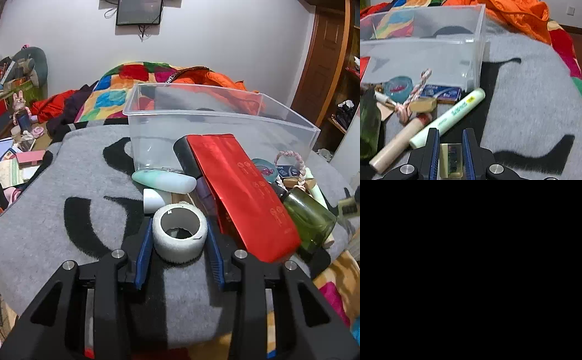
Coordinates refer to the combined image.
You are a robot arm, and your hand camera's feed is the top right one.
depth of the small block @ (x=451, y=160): 10.6 centimetres
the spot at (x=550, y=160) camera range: 15.9 centimetres
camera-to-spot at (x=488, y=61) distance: 29.4 centimetres
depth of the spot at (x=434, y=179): 7.4 centimetres
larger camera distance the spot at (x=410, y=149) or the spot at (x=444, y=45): The spot at (x=444, y=45)
